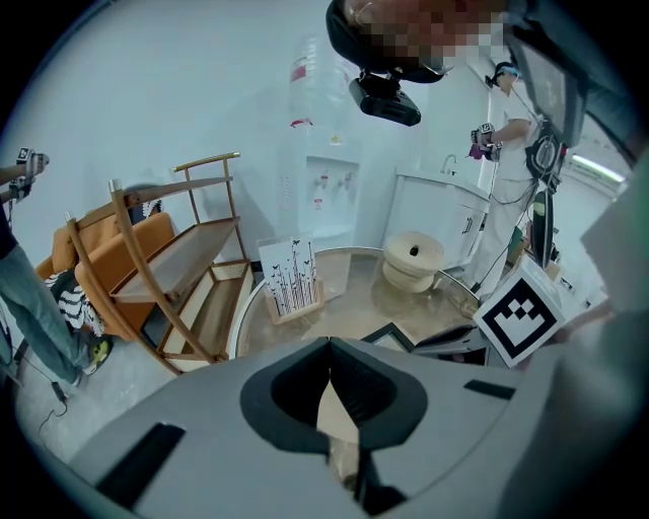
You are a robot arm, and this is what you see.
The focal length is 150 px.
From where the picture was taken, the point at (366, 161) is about 91.3 cm away.
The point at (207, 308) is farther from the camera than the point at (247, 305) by 44.3 cm.
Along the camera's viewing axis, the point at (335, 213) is 65.1 cm out.
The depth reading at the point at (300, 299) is 26.8 cm.
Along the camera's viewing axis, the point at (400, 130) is 83.2 cm out.
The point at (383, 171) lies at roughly 97.5 cm from the camera.
